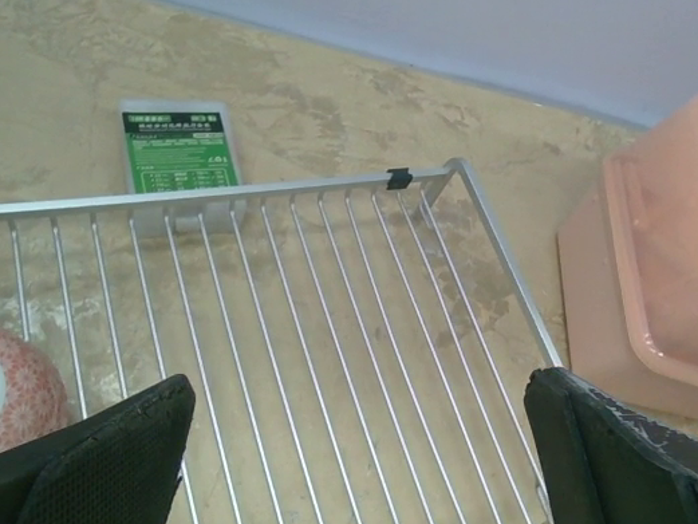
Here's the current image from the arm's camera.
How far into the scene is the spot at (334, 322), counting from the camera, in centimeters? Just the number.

47.1

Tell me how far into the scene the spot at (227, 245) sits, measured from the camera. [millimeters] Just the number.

479

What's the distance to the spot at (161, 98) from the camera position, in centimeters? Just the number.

53.7

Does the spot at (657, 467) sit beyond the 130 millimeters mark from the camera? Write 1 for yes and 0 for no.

0

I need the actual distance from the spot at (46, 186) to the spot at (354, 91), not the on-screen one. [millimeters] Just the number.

306

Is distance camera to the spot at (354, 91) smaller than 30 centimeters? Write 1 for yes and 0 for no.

0

